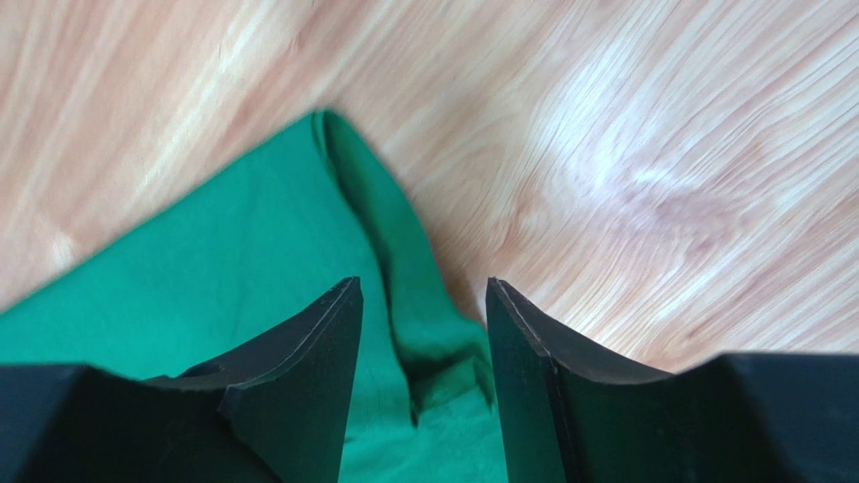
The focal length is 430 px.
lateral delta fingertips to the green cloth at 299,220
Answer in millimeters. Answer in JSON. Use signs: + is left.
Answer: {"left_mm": 49}
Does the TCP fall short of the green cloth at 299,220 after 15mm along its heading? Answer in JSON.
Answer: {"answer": true}
